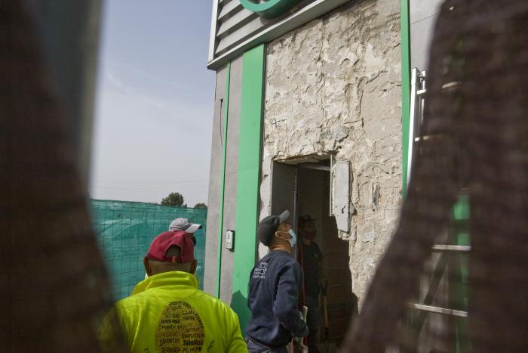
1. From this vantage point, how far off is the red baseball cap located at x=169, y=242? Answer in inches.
97.9 in
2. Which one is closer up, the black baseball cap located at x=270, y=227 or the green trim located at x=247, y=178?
The black baseball cap
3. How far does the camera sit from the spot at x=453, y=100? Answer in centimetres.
112.1 cm
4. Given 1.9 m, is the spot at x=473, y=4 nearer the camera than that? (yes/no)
Yes
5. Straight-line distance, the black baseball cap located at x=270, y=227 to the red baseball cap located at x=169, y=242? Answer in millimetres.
868 mm
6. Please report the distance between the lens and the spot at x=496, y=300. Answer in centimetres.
109.6 cm
